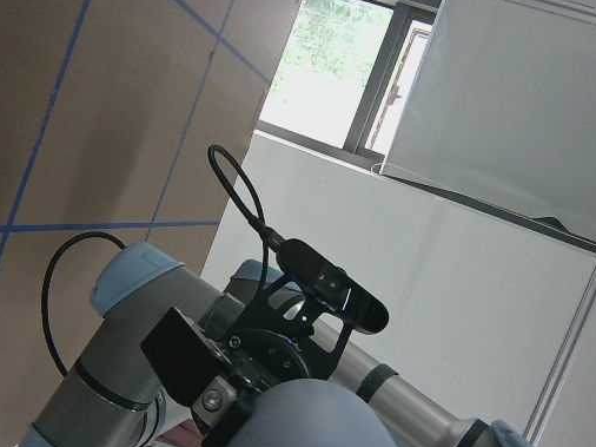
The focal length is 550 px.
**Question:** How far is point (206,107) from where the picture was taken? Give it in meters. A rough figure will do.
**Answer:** About 1.13 m.

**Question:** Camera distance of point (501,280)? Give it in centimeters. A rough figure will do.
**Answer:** That's 243 cm.

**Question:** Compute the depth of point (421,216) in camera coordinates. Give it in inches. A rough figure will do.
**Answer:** Around 99 in.

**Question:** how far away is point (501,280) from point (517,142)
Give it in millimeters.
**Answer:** roughly 625 mm

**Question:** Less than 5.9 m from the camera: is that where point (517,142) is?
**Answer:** yep

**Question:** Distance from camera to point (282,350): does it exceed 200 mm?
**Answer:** yep

